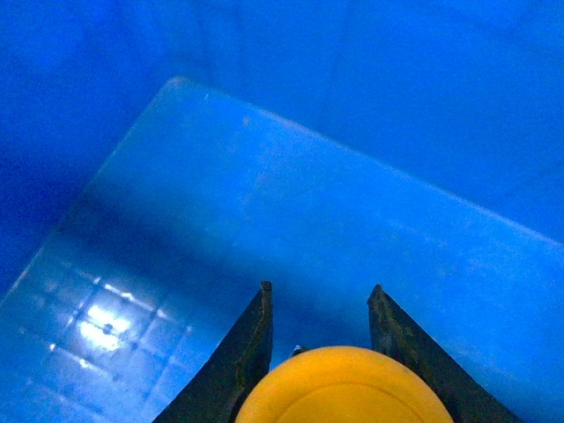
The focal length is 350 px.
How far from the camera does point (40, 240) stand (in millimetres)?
236

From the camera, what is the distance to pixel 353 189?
0.842 feet

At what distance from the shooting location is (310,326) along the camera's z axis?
213 millimetres

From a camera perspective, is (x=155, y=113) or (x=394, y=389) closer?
(x=394, y=389)

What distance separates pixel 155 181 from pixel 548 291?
286 mm

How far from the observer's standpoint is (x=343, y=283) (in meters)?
0.236

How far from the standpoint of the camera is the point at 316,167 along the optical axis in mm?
263

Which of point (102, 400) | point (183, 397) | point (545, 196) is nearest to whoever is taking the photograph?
point (183, 397)

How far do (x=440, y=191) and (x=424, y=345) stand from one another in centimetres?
19.7

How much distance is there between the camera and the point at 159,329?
22.7cm

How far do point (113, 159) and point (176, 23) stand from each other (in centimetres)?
10.4

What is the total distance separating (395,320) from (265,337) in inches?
1.20

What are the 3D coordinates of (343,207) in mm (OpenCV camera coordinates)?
(39, -9, 255)

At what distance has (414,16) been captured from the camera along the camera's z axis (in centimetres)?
17.4

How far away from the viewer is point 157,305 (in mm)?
231

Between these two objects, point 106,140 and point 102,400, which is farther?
point 106,140

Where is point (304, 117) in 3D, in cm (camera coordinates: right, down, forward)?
(1.3, -8.2, 28.3)
